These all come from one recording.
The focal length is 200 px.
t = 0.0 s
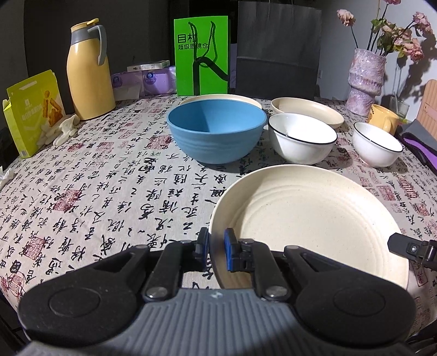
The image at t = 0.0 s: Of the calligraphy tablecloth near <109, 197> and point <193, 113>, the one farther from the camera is point <193, 113>.
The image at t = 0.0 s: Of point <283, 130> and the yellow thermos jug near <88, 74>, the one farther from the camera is the yellow thermos jug near <88, 74>.
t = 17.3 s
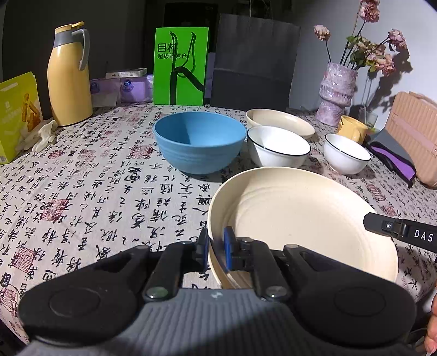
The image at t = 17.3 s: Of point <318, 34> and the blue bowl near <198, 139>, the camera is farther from point <318, 34>.
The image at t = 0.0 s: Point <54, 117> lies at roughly 45.8 cm from the camera.
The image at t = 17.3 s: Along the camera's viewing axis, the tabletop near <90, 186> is 28.8 cm out.
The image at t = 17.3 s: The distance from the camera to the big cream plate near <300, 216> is 22.0 cm.
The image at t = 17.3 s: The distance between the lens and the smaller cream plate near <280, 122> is 60.3 cm.
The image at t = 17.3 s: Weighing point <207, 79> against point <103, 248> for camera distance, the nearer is point <103, 248>.
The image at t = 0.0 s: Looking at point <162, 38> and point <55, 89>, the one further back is point <162, 38>.
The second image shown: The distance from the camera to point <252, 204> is 22.1 cm.
